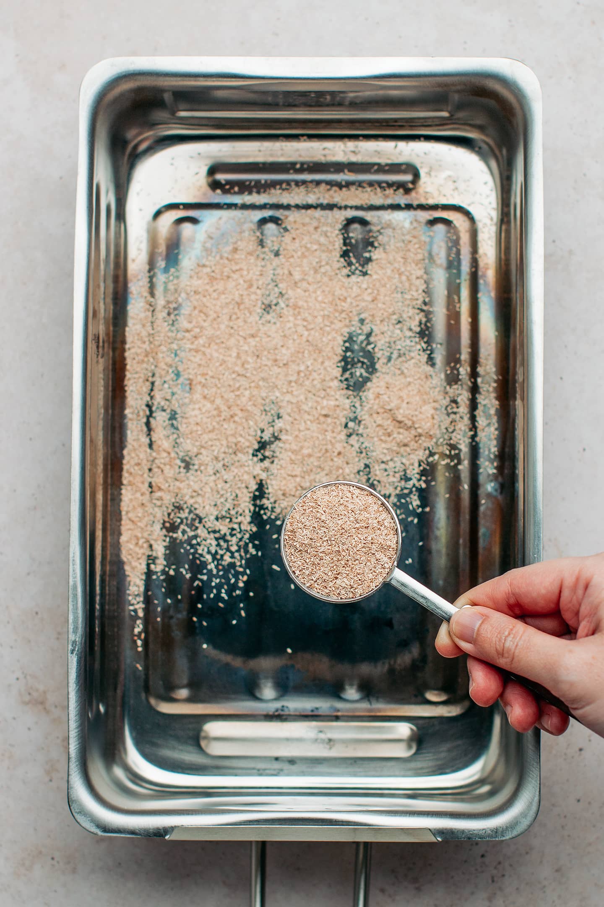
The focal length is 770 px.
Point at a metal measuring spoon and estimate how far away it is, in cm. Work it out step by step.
Position in the image: (406, 588)
Edges: (294, 503), (577, 718)
Size in pixels = √((577 − 294)² + (718 − 503)²) = 355 px
True size ≈ 13.2 cm
Depth = focal length × true size / size in pixels = 770 × 13.2 / 355 = 28.6 cm
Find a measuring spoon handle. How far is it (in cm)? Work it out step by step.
Position in the image: (448, 612)
Edges: (392, 572), (579, 721)
Size in pixels = √((579 − 392)² + (721 − 572)²) = 239 px
True size ≈ 8.9 cm
Depth = focal length × true size / size in pixels = 770 × 8.9 / 239 = 28.7 cm
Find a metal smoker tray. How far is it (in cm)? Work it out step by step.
Position in the image: (468, 534)
Edges: (259, 896), (322, 64)
Size in pixels = √((322 − 259)² + (896 − 64)²) = 834 px
True size ≈ 36.0 cm
Depth = focal length × true size / size in pixels = 770 × 36.0 / 834 = 33.2 cm
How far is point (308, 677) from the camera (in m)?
0.338
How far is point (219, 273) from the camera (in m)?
0.339
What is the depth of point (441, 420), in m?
0.335
